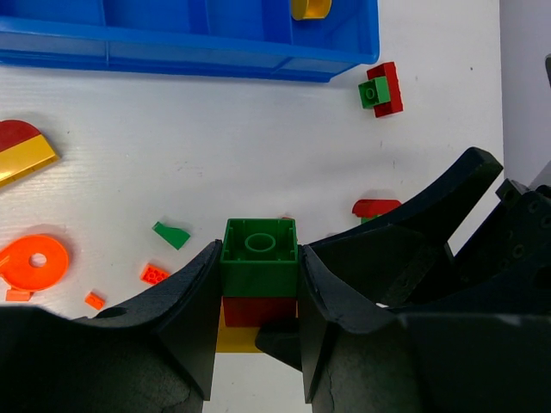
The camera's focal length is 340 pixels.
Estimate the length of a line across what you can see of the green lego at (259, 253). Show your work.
Physical span: about 3.6 cm
Opposite edges: (259, 297), (260, 219)
Span in the image = sqrt((260 - 259)^2 + (297 - 219)^2) = 78 px
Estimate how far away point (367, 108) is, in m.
0.449
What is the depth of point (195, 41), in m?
0.262
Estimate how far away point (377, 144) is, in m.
0.460
